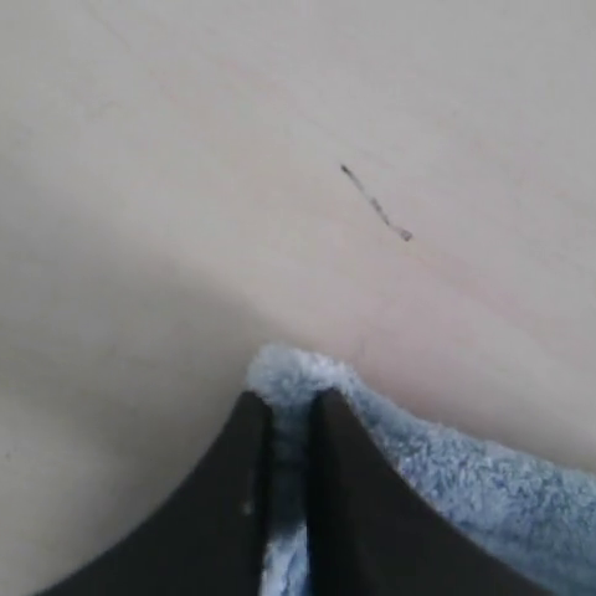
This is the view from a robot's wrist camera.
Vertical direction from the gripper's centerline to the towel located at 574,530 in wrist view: down
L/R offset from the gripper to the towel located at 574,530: 2.0 inches to the right
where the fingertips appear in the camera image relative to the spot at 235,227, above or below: below
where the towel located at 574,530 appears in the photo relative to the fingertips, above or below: below
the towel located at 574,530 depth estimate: 4.4 inches
